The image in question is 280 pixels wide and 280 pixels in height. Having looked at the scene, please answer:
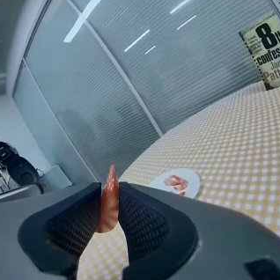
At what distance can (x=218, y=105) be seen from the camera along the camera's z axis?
642 millimetres

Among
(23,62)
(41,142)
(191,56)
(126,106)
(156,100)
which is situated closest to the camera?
(191,56)

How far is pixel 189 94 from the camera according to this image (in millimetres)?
816

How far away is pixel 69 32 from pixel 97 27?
0.322 meters

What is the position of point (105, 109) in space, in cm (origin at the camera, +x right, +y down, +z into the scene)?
(-29.5, -26.0, 109.4)

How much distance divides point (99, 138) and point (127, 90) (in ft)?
1.912

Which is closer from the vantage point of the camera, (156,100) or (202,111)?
(202,111)

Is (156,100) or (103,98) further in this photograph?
(103,98)

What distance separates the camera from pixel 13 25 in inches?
34.46

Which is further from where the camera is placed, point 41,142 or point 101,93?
point 41,142

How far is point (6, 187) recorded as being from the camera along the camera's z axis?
4.840 ft

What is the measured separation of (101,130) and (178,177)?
3.245ft

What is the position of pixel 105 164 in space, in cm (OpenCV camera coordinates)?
(-37.4, 27.4, 143.7)

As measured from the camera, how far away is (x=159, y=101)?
0.909 metres

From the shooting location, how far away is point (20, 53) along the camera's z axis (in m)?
1.088

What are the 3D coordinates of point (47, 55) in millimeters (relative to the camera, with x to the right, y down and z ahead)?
(-959, -882, 1002)

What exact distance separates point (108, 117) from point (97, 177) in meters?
0.883

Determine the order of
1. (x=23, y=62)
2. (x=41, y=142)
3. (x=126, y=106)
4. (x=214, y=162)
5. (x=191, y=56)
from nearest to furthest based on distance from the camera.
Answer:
1. (x=214, y=162)
2. (x=191, y=56)
3. (x=126, y=106)
4. (x=23, y=62)
5. (x=41, y=142)

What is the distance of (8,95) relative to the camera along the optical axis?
1.675m

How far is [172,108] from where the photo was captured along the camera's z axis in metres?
0.901

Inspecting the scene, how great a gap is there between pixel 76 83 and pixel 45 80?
0.539 metres

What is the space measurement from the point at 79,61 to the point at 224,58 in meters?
1.075

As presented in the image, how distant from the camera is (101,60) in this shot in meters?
0.879
